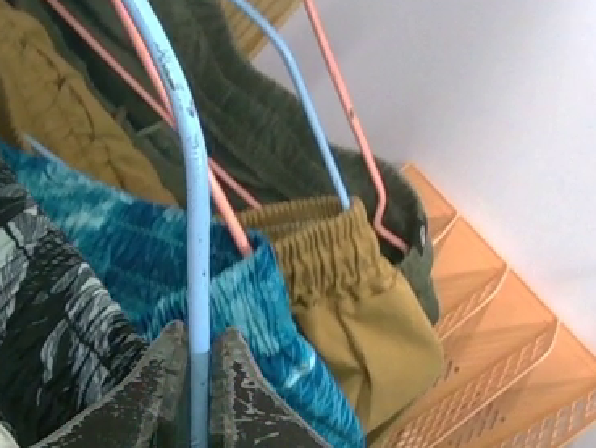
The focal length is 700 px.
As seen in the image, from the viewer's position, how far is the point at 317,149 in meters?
0.371

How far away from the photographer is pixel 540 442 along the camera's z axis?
802 millimetres

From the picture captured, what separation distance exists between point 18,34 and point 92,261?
5.07 inches

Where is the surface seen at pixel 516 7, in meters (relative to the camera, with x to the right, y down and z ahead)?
(0.218, -0.218, 0.733)

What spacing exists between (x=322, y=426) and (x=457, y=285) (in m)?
0.565

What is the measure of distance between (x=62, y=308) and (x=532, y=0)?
2.202ft

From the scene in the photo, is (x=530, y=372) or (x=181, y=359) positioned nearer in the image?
(x=181, y=359)

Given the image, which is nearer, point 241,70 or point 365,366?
point 365,366

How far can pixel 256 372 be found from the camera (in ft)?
0.360

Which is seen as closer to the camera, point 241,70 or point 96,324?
point 96,324

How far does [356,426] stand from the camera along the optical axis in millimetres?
267

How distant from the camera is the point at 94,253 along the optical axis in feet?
0.919

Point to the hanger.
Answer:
(194, 183)

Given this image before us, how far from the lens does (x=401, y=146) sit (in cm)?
82.8

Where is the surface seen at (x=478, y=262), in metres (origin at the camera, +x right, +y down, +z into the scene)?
(0.202, 0.045, 0.808)

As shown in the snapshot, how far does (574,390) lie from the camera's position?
2.626 feet

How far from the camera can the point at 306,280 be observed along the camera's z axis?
30.7cm

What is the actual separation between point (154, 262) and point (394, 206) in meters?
0.151
